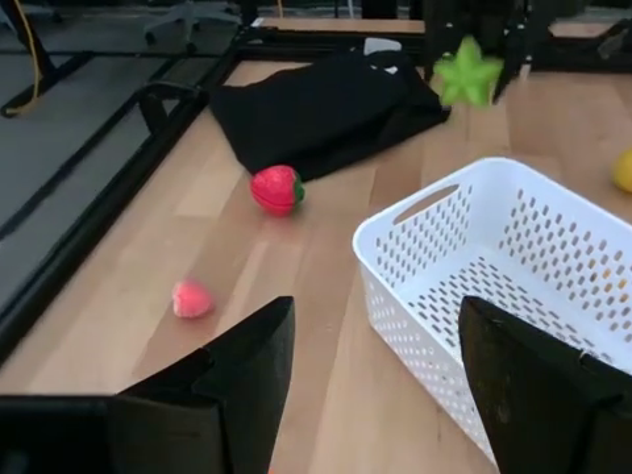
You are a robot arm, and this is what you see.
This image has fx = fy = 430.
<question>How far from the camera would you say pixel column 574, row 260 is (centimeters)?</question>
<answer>It's roughly 28.5 cm from the lens.</answer>
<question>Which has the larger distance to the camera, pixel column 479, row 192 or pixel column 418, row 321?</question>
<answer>That's pixel column 479, row 192.</answer>
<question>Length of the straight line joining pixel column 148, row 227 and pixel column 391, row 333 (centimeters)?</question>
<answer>It's about 26.1 cm.</answer>
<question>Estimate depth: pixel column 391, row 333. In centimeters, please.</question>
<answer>About 27.4 cm.</answer>
